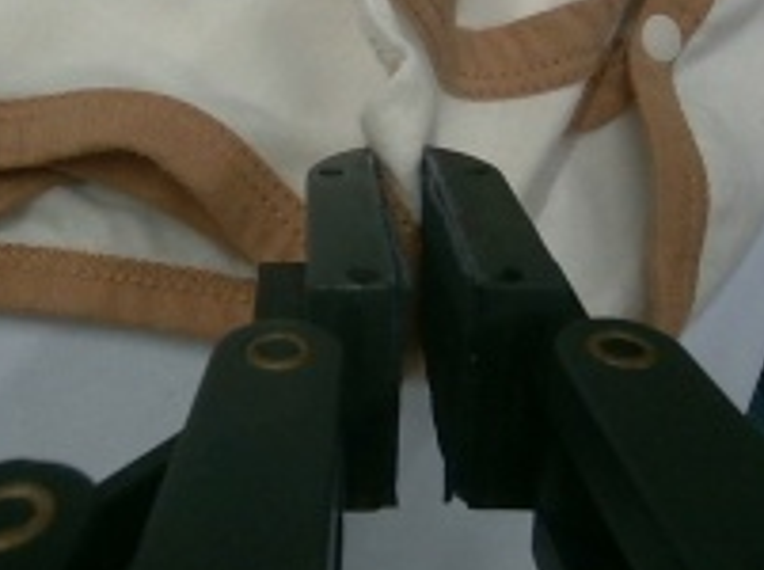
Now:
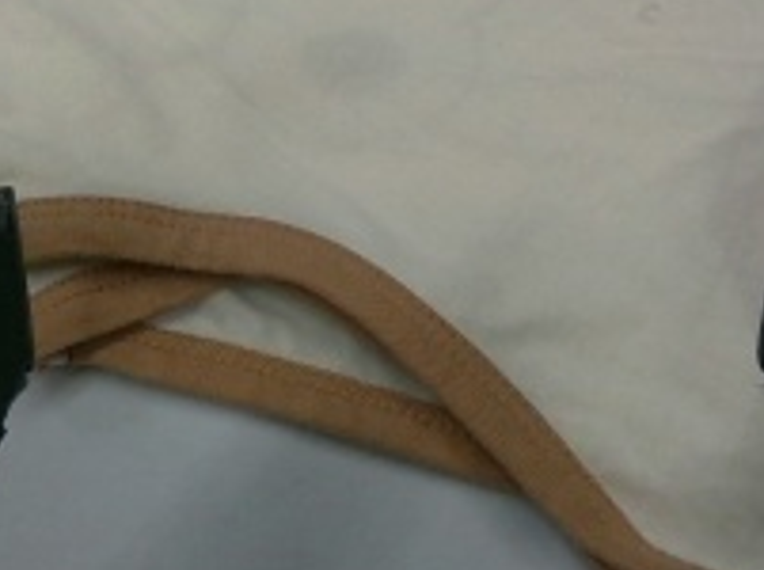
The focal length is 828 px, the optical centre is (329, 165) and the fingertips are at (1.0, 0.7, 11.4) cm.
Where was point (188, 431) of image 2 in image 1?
[32, 357]
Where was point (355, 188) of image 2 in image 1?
[195, 48]
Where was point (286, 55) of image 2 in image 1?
out of view
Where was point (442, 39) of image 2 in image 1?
out of view
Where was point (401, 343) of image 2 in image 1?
[248, 214]
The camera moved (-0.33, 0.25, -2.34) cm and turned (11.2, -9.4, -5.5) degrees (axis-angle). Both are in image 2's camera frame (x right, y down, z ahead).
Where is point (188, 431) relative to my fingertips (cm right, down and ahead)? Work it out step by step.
Same point in image 1: (32, 357)
Lens distortion: small
With the camera's turn undone = (32, 357) rotated by (-11.2, 9.4, 5.5) degrees = (140, 500)
Shift in y = 500 - 431 = 69 px
Pixels from centre = 500 - 165 = 335 px
Depth = (focal length · move down - pixels from centre · move ahead) / shift = (828 · 0.25 - 335 · (-2.34)) / 69 = (207 - (-783.9)) / 69 = 990.9 / 69 = 14.4 cm
Right of the camera = (x - centre x) · depth / focal length = (188 - 329) · 14.4 / 828 = -2.5 cm
Down from the camera = (y - centre y) · depth / focal length = (431 - 165) · 14.4 / 828 = 4.6 cm
From the fingertips = (right, down, depth) - fingertips = (-2.5, 4.6, 14.4) - (1.0, 0.7, 11.4) = (-3.5, 3.9, 3.0) cm
Between the fingers? no
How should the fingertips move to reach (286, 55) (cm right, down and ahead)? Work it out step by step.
Same point in image 1: out of view, so can't triangulate
Depth ≈ 19.3 cm
Right of the camera = (x - centre x) · depth / focal length = (286 - 329) · 19.3 / 828 = -1.0 cm
Down from the camera = (y - centre y) · depth / focal length = (55 - 165) · 19.3 / 828 = -2.6 cm
From the fingertips = (right, down, depth) - fingertips = (-1.0, -2.6, 19.3) - (1.0, 0.7, 11.4) = (-2.0, -3.3, 7.9) cm
Between the fingers? no
